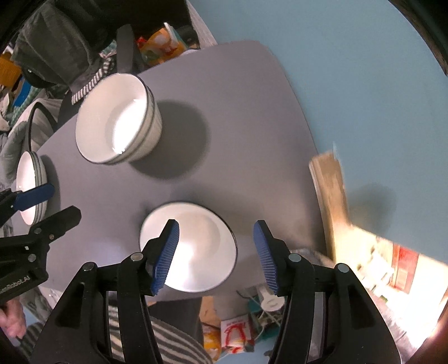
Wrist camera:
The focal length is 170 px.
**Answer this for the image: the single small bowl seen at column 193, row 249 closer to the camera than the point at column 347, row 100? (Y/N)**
N

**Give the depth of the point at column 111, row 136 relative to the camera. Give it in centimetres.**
Approximately 21.8 cm.

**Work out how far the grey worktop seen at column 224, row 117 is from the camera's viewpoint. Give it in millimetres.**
Approximately 225 mm.

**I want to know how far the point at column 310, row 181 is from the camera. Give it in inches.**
Roughly 8.6 in.

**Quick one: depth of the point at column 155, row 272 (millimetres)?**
68 mm, roughly.

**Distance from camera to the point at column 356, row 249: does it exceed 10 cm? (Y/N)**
Y

